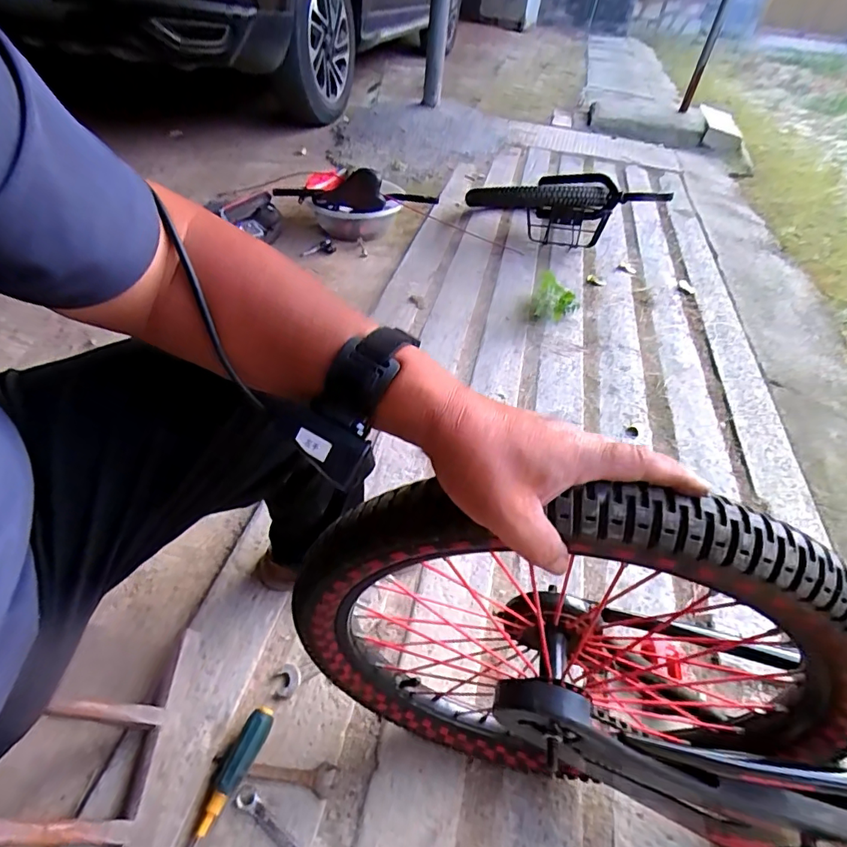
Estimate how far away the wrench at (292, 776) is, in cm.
60.4
